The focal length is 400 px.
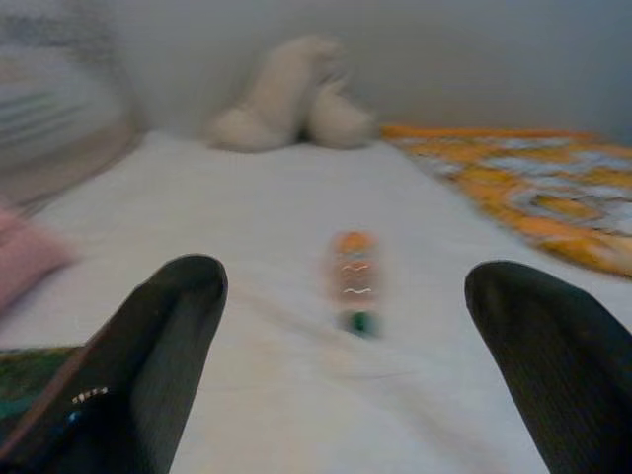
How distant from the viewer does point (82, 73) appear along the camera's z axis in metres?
0.914

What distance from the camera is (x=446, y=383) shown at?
0.371 metres

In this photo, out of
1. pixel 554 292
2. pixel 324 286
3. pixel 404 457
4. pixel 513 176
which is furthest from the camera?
pixel 513 176

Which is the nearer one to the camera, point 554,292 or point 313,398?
point 554,292

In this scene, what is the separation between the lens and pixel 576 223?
689 mm

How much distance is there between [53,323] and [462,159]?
0.943 meters

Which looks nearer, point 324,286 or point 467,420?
point 467,420

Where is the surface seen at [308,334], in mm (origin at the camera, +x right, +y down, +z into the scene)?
(-14, 101, 427)

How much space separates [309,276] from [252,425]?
23.2cm

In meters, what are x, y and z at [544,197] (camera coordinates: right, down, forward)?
(0.441, -0.081, 0.802)

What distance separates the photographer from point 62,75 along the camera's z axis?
0.845m

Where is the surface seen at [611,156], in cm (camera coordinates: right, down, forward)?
(79.0, -22.5, 110.4)

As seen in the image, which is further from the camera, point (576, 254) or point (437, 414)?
point (576, 254)

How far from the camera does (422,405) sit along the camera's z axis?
0.347 m

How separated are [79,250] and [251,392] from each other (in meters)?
0.385

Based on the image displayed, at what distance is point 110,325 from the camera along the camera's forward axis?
2.68 inches

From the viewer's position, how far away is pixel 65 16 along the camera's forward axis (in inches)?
36.11

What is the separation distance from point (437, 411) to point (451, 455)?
0.041 metres

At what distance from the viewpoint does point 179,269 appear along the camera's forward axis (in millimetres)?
90

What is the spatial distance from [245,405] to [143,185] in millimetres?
655

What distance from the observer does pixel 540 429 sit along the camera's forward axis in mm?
76

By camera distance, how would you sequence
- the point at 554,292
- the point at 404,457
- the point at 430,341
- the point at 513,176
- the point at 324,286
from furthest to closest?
the point at 513,176
the point at 324,286
the point at 430,341
the point at 404,457
the point at 554,292
